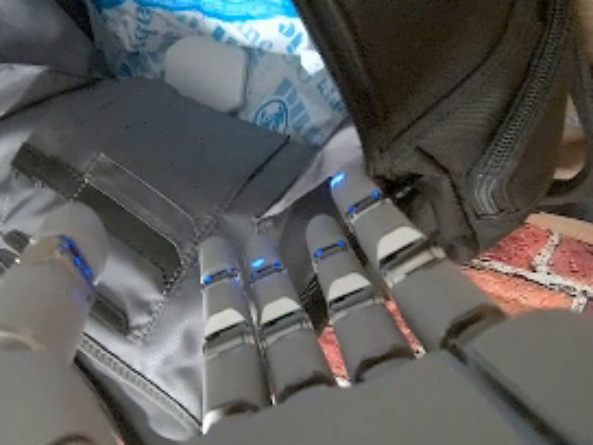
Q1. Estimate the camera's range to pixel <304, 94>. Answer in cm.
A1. Roughly 33.8 centimetres.

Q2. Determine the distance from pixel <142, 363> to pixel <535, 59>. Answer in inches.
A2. Roughly 9.6 inches.

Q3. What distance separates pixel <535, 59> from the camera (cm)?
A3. Roughly 21.4 centimetres.

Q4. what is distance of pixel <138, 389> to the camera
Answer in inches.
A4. Roughly 11.2 inches.

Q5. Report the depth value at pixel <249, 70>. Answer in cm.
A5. Roughly 35.7 centimetres.

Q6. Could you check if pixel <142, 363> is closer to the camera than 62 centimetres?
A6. Yes.

